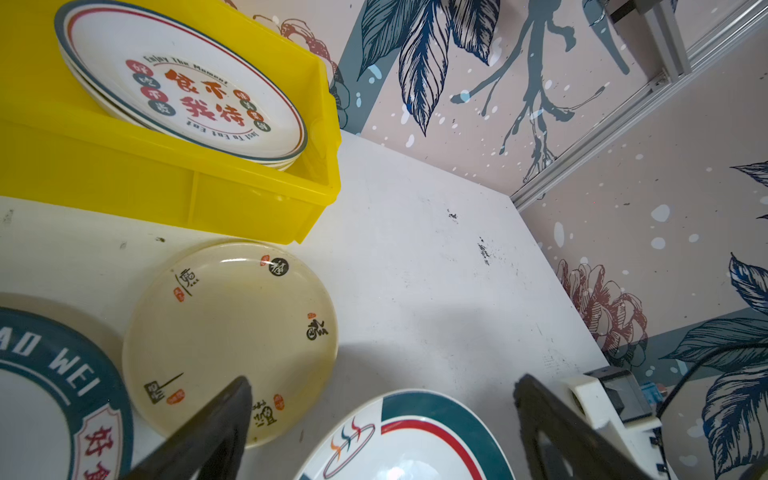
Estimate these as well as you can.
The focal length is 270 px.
To reach the cream plate at (236, 314), the yellow plastic bin at (78, 159) would have to move horizontally in the image, toward the right.
In image terms, the vertical direction the cream plate at (236, 314) must move to reach the top plate at (180, 82) is up.
Vertical direction in the photo, the yellow plastic bin at (78, 159) to the top plate at (180, 82): up.
The sideways direction that takes the gripper away from the top plate at (180, 82) is right.
the depth move for the top plate at (180, 82) to reach the yellow plastic bin at (78, 159), relative to the camera, is closer
